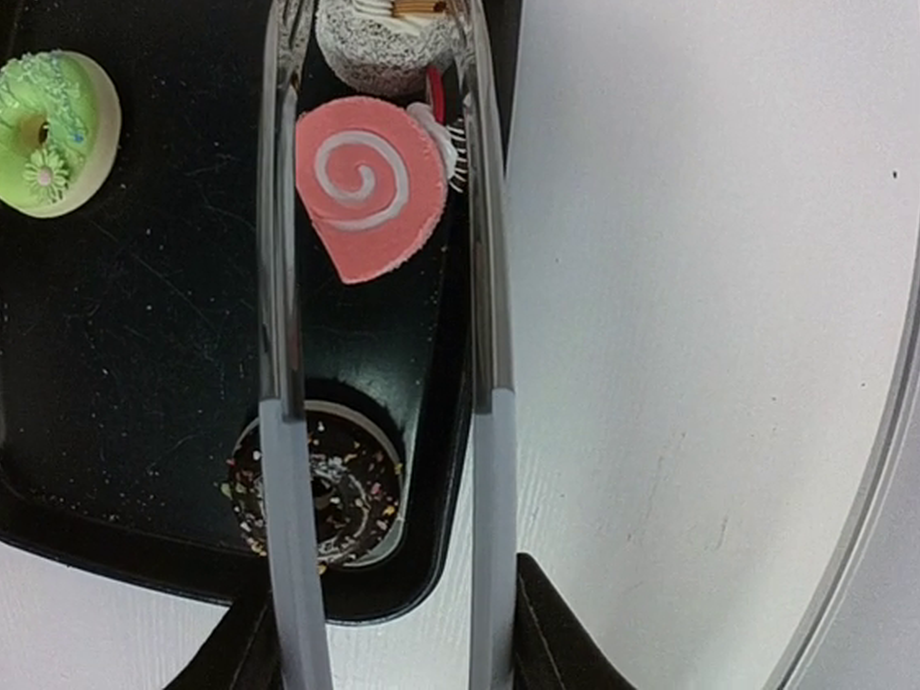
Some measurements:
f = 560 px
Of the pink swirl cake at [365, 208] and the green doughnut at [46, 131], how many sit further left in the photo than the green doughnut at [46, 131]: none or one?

None.

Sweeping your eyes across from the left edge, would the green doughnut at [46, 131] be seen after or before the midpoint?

Before.

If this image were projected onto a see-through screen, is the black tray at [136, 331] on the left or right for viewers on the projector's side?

Left.

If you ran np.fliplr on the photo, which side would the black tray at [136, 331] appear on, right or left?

Right.

